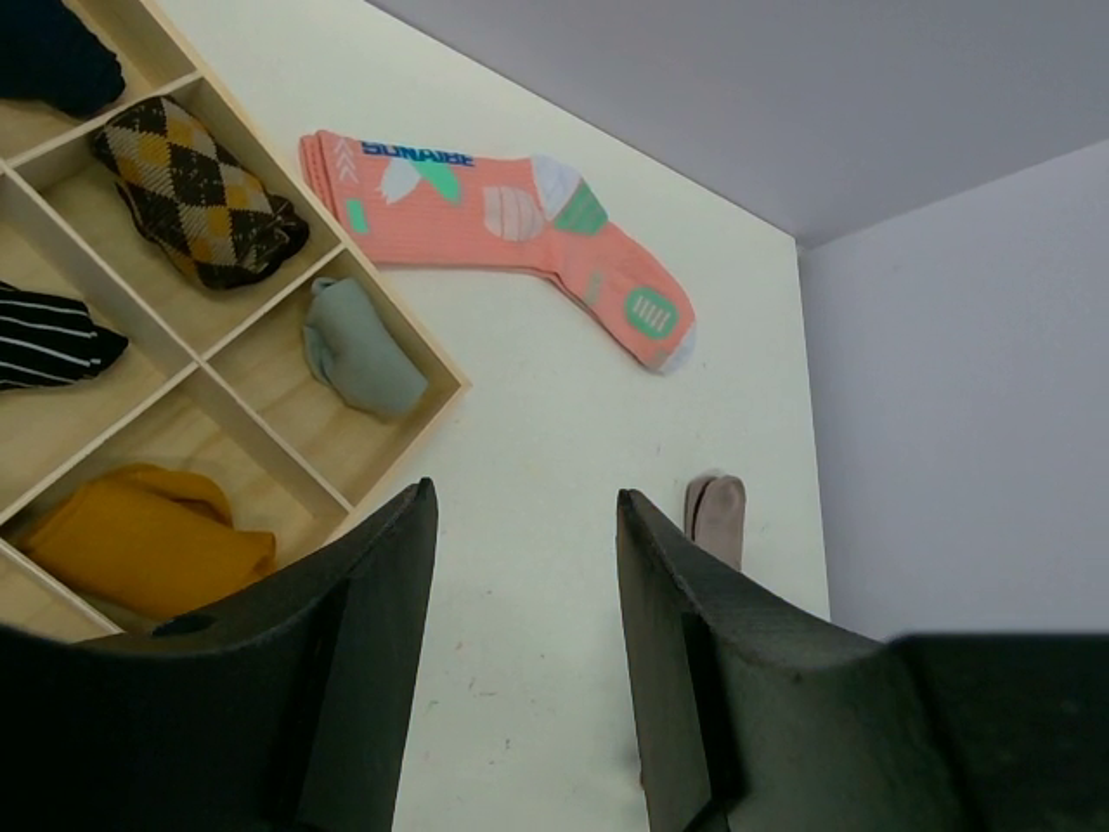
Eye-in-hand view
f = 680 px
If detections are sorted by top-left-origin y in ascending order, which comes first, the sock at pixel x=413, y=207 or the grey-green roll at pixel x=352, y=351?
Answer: the sock
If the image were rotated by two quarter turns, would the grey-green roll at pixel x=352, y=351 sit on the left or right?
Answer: right
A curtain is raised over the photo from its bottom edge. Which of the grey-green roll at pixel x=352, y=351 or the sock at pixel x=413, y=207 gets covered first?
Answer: the grey-green roll
